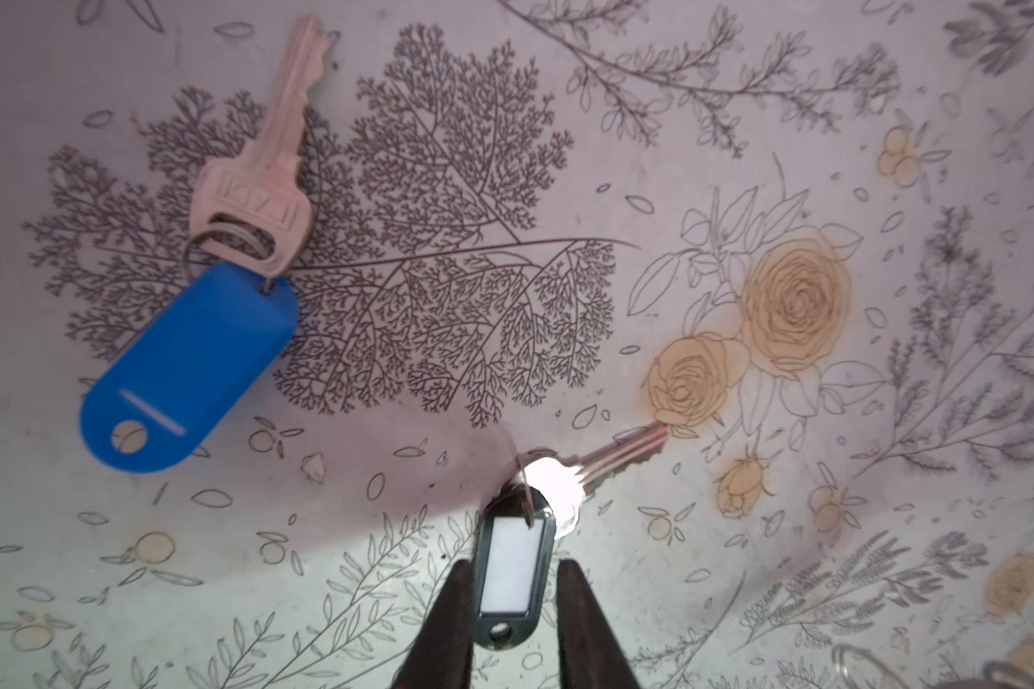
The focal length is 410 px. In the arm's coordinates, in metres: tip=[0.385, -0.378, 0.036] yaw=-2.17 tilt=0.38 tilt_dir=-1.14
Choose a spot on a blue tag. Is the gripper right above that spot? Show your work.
Blue tag: at (189, 371)
Where the gripper would land: (498, 531)
Error right in the image ≈ -0.067 m
Error up in the image ≈ 0.047 m
Image right, in the arm's axes = (cos(yaw), sin(yaw)) = (cos(-2.17), sin(-2.17)) = (-0.564, -0.826)
Image up, in the arm's axes = (-sin(yaw), cos(yaw)) = (0.826, -0.564)
Move = error right × image right + error up × image up = -0.067 × (-0.564, -0.826) + 0.047 × (0.826, -0.564) = (0.077, 0.029) m
New position = tip + move = (0.385, -0.378) + (0.077, 0.029) = (0.462, -0.349) m
Distance to move = √(0.077² + 0.029²) = 0.082 m
Lined up (within 0.02 m)? 0.082 ≥ 0.02, so no
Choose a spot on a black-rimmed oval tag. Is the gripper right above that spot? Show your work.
Black-rimmed oval tag: at (511, 566)
Where the gripper would land: (498, 531)
Error right in the image ≈ 0.004 m
Error up in the image ≈ -0.011 m
Image right, in the arm's axes = (cos(yaw), sin(yaw)) = (cos(-2.17), sin(-2.17)) = (-0.564, -0.826)
Image up, in the arm's axes = (-sin(yaw), cos(yaw)) = (0.826, -0.564)
Move = error right × image right + error up × image up = 0.004 × (-0.564, -0.826) + (-0.011) × (0.826, -0.564) = (-0.011, 0.003) m
New position = tip + move = (0.385, -0.378) + (-0.011, 0.003) = (0.374, -0.375) m
Distance to move = √((-0.011)² + 0.003²) = 0.011 m
Lined up (within 0.02 m)? 0.011 < 0.02, so yes
